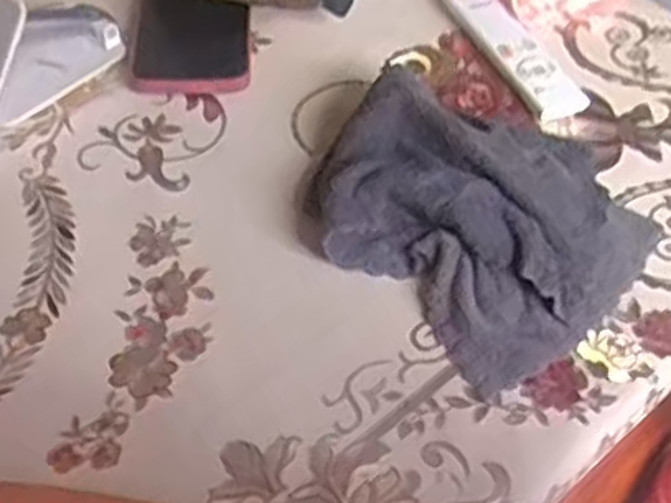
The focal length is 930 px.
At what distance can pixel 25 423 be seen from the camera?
45.5 centimetres

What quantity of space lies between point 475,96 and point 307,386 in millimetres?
258

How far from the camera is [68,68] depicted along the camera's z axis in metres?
0.62

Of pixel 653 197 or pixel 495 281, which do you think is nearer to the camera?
pixel 495 281

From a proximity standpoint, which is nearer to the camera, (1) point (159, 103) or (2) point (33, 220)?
(2) point (33, 220)

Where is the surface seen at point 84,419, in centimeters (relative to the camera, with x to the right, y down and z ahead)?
(-12.5, 8.4, 45.7)

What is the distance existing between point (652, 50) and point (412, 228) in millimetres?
268

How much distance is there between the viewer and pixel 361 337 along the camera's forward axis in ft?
1.65

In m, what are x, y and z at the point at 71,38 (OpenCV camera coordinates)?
(-0.175, -0.140, 0.623)

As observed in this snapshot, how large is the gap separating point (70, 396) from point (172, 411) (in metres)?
0.05

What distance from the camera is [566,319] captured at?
0.50m

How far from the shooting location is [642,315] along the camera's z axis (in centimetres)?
51.7

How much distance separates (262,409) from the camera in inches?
18.35

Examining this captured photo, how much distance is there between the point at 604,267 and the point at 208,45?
0.31m

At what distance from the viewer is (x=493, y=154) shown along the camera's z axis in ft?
1.77

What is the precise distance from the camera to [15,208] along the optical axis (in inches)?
21.51

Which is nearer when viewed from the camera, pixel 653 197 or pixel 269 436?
pixel 269 436

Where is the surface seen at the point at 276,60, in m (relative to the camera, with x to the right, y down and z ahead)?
(-0.041, -0.131, 0.648)

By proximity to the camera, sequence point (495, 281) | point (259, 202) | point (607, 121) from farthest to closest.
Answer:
1. point (607, 121)
2. point (259, 202)
3. point (495, 281)

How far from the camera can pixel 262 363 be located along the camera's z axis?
48.3 cm

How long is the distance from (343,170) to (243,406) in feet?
0.51

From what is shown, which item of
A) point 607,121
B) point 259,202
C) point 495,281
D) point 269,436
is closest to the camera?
point 269,436

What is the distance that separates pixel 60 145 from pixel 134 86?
68mm
